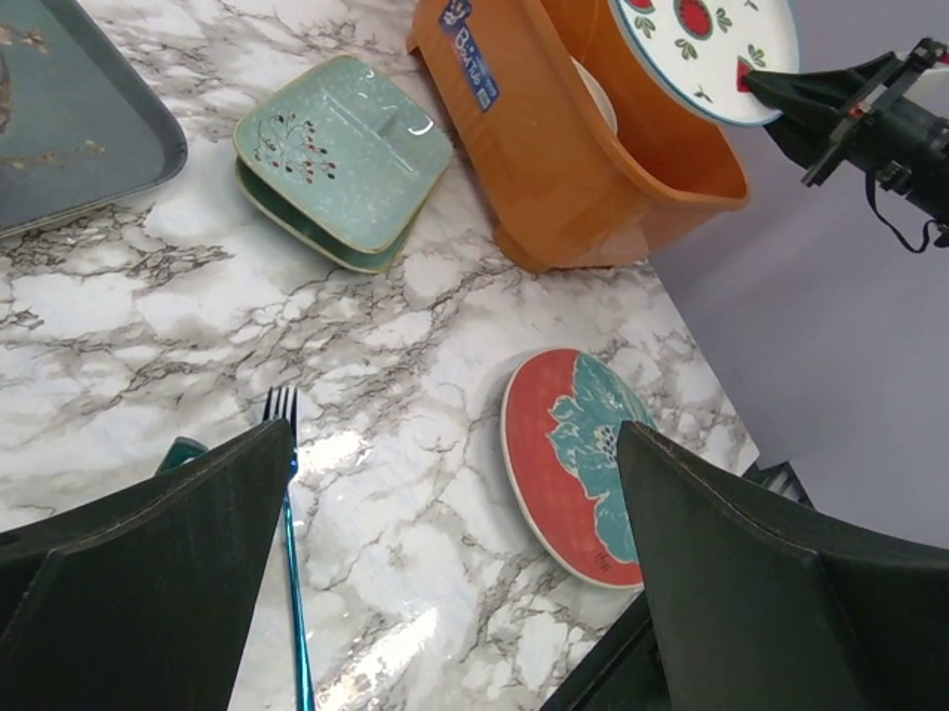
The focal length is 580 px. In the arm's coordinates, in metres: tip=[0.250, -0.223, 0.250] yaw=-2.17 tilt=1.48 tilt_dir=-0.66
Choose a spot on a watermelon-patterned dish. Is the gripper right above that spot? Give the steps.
Watermelon-patterned dish: pixel (697, 45)
Where the gripper would land: (207, 592)
Error right in the picture ≈ 0.204 m
Error up in the picture ≈ 0.388 m
Picture right, in the arm's axes = (cos(yaw), sin(yaw)) = (cos(-2.17), sin(-2.17)) = (-0.564, -0.826)
Picture up, in the arm's axes = (-sin(yaw), cos(yaw)) = (0.826, -0.564)
Move = error right · picture right + error up · picture up = 0.204 · (-0.564, -0.826) + 0.388 · (0.826, -0.564) = (0.205, -0.387) m
New position = tip + move = (0.250, -0.223) + (0.205, -0.387) = (0.455, -0.610) m
Length of the move = √(0.205² + (-0.387)²) = 0.438 m
Lined up (within 0.02 m)? 0.438 ≥ 0.02, so no
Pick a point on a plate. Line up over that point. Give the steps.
Plate: pixel (565, 408)
Where the gripper would land: (207, 592)
Error right in the picture ≈ 0.264 m
Error up in the picture ≈ 0.191 m
Picture right, in the arm's axes = (cos(yaw), sin(yaw)) = (cos(-2.17), sin(-2.17)) = (-0.564, -0.826)
Picture up, in the arm's axes = (-sin(yaw), cos(yaw)) = (0.826, -0.564)
Move = error right · picture right + error up · picture up = 0.264 · (-0.564, -0.826) + 0.191 · (0.826, -0.564) = (0.009, -0.326) m
New position = tip + move = (0.250, -0.223) + (0.009, -0.326) = (0.259, -0.549) m
Length of the move = √(0.009² + (-0.326)²) = 0.326 m
Lined up before moving (within 0.02 m)? 0.326 ≥ 0.02, so no
